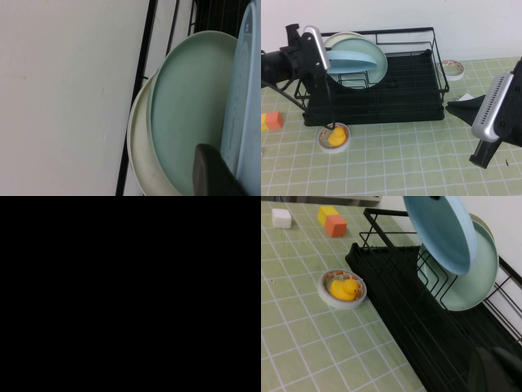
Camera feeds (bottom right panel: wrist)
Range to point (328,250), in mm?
about 551 millimeters
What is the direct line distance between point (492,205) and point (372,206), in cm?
about 46.0 centimeters
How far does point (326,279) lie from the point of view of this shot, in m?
about 0.483 meters
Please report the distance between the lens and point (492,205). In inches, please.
about 22.6 inches
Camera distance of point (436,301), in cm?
about 39.0 centimeters
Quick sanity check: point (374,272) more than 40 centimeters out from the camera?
yes
